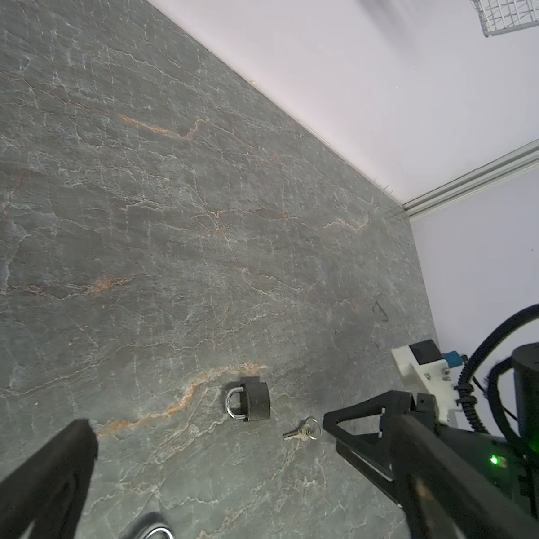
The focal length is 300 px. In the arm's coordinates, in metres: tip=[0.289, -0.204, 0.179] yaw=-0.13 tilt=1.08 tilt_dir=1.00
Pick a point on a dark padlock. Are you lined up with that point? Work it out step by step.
Dark padlock: at (252, 391)
Where the gripper would land if lowered vertically: (82, 432)
Offset right in the picture ~ 0.143 m
Offset up in the picture ~ 0.030 m
Picture right, in the arm's axes = (cos(yaw), sin(yaw)) = (cos(-0.13), sin(-0.13)) = (0.992, -0.130)
Picture up, in the arm's axes = (-sin(yaw), cos(yaw)) = (0.130, 0.992)
Move = offset right * picture right + offset up * picture up = 0.143 * (0.992, -0.130) + 0.030 * (0.130, 0.992) = (0.146, 0.011) m
New position = tip + move = (0.289, -0.204) + (0.146, 0.011) = (0.435, -0.193) m
Length of the move = sqrt(0.146**2 + 0.011**2) = 0.146 m
Lined up (within 0.02 m)? 0.146 >= 0.02, so no
